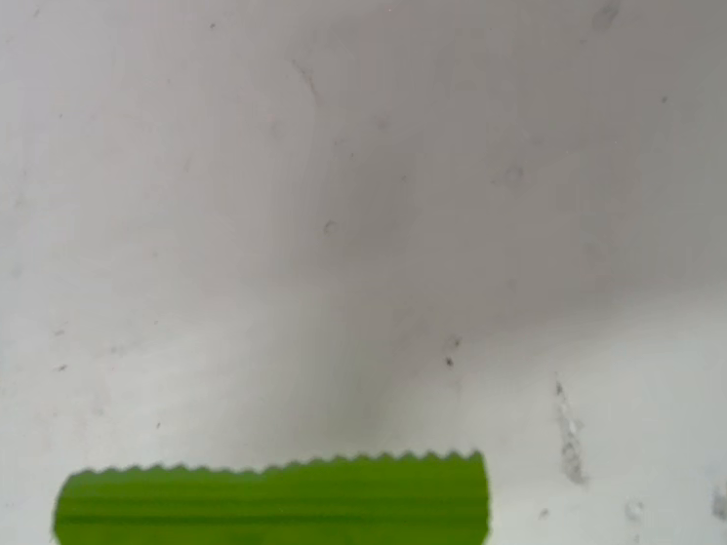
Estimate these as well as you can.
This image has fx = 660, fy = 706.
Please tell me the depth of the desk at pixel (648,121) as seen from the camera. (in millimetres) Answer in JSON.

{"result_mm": 144}

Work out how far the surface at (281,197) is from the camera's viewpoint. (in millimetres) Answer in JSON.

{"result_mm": 144}

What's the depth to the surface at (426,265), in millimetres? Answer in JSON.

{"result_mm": 146}

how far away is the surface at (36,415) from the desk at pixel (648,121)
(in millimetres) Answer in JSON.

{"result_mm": 149}

